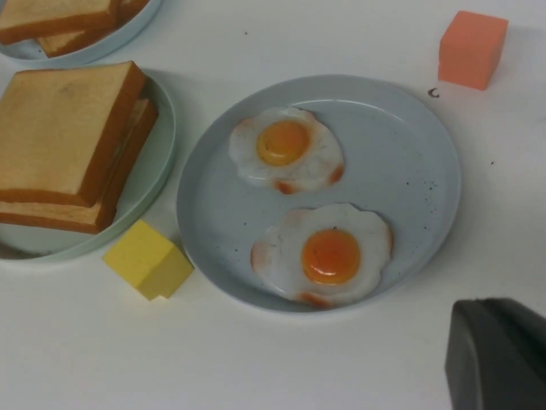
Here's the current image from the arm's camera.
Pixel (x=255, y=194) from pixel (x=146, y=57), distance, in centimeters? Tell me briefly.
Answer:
About 19.3cm.
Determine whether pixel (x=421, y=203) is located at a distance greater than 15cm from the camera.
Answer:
Yes.
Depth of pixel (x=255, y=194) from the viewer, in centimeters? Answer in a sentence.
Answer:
It's 36.3cm away.
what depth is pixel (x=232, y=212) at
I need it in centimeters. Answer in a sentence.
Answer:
Its depth is about 35.9cm.
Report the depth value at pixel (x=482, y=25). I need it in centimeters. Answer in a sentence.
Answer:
That's 35.3cm.
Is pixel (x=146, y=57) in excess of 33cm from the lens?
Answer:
Yes.
